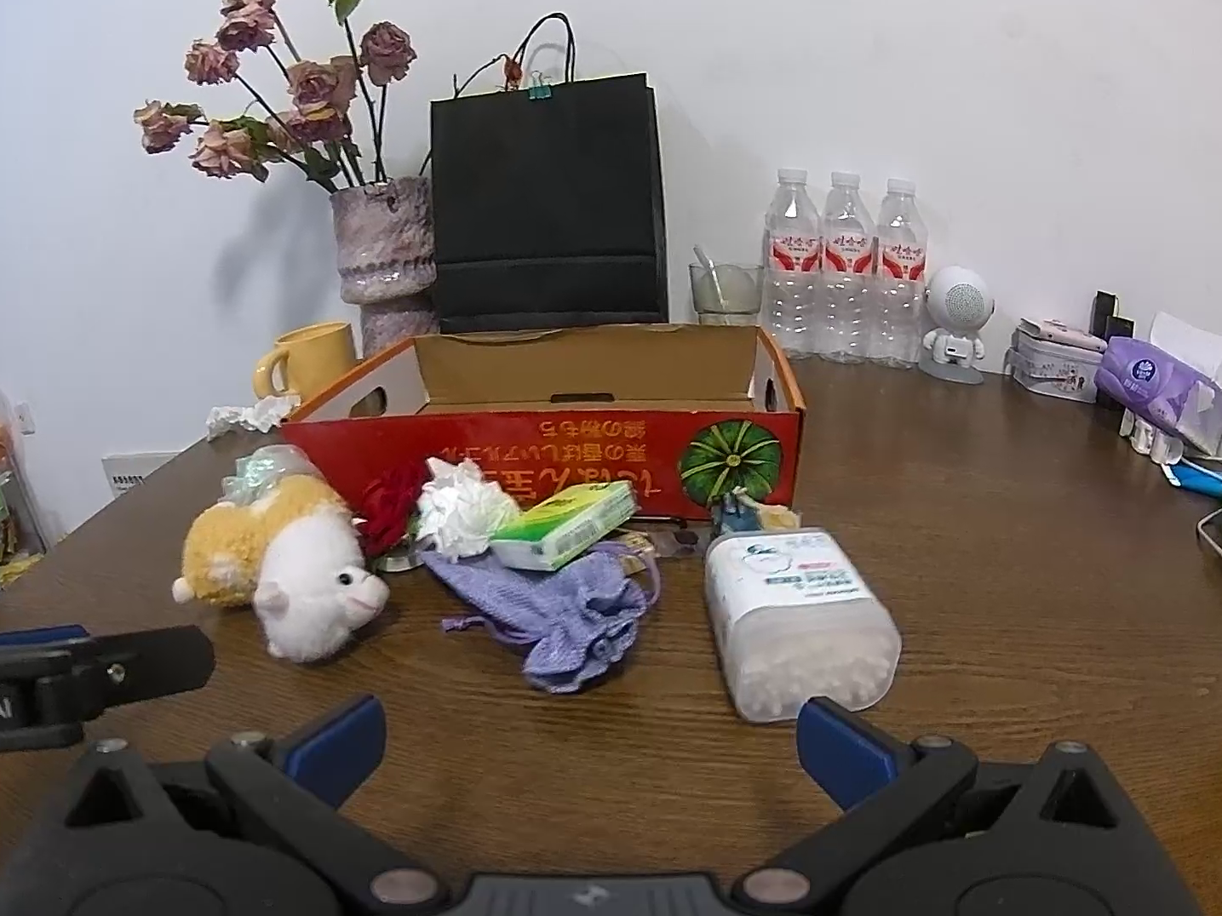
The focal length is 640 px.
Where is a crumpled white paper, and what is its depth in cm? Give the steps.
Position in the image: (463, 511)
Edge pixels: (418, 498), (511, 520)
Size in the image = √((511 - 418)² + (520 - 498)²) = 96 px
Actual size ≈ 5.2 cm
Depth = focal length × actual size / size in the image = 640 × 5.2 / 96 = 34.7 cm
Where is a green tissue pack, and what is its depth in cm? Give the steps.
Position in the image: (567, 523)
Edge pixels: (503, 562), (633, 489)
Size in the image = √((633 - 503)² + (562 - 489)²) = 149 px
Actual size ≈ 7.8 cm
Depth = focal length × actual size / size in the image = 640 × 7.8 / 149 = 33.5 cm
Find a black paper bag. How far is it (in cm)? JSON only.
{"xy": [547, 211], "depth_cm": 60.5}
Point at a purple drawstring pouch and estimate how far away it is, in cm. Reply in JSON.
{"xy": [567, 618], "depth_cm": 25.4}
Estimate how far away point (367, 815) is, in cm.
20.9
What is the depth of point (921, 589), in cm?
30.3
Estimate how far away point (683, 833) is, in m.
0.198
